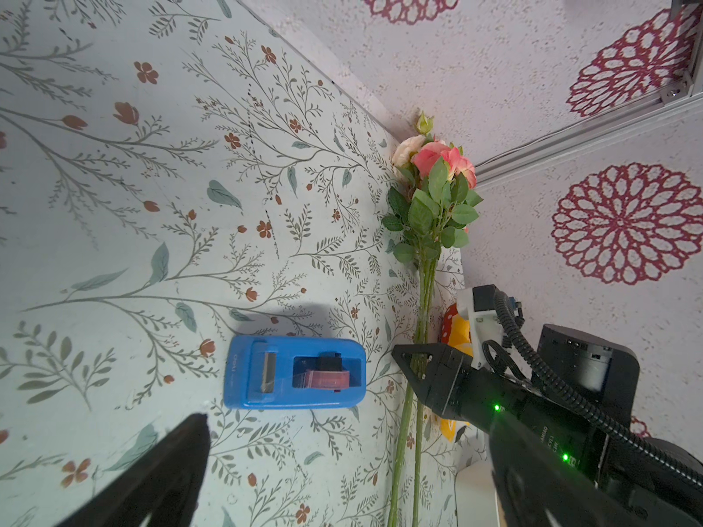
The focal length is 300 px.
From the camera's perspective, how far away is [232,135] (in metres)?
0.267

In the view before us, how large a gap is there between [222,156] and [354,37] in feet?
0.875

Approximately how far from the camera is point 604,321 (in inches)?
20.60

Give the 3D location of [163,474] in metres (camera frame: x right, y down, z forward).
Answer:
(-0.046, 0.049, 0.073)

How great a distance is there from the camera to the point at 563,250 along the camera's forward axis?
58.0 cm

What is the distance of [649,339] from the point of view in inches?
18.97

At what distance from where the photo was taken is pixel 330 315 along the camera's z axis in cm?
31.0

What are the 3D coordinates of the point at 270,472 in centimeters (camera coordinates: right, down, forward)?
(-6.4, 15.5, 23.5)

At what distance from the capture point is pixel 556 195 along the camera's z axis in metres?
0.601

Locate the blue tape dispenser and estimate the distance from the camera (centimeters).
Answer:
[292,372], 24.3 centimeters

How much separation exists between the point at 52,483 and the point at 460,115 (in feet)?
2.051

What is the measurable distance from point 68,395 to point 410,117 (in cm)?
54.6

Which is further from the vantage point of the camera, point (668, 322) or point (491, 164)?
point (491, 164)

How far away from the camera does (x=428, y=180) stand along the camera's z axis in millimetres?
440

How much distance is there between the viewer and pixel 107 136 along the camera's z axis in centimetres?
19.9

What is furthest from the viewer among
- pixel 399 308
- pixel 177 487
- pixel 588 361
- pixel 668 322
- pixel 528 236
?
pixel 528 236

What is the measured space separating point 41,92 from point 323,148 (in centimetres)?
23.6

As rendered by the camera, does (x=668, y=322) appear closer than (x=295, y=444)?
No
